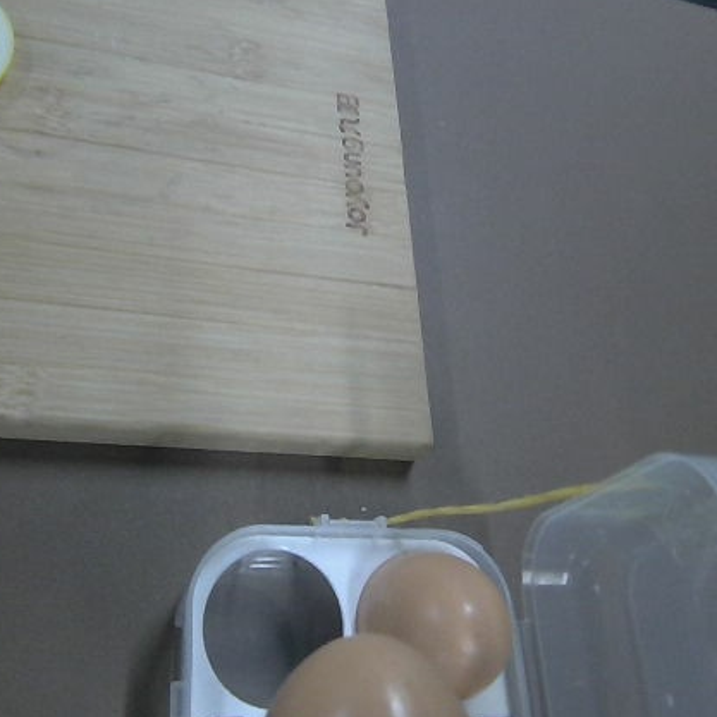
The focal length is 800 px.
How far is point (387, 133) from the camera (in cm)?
34.5
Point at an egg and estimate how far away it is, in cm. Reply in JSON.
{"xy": [428, 599], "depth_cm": 22.3}
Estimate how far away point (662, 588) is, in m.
0.226
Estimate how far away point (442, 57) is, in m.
0.402
